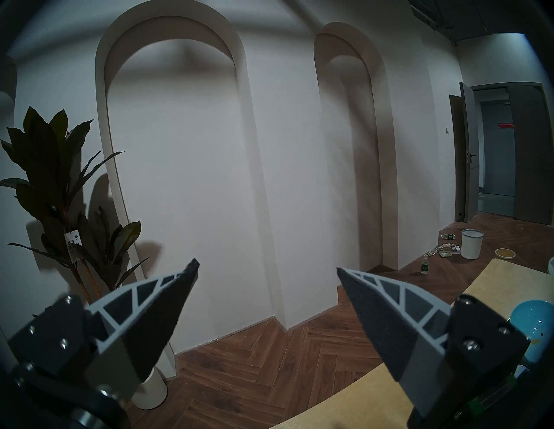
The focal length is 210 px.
lens-to-point x=449, y=157 distance (metres)	2.7
viewer distance to point x=239, y=137 (metres)	1.4
viewer distance to point x=316, y=139 (metres)	1.4
farther item, point x=287, y=209 vs point x=439, y=123	point x=439, y=123
distance from camera to point x=365, y=117 (metres)	1.8
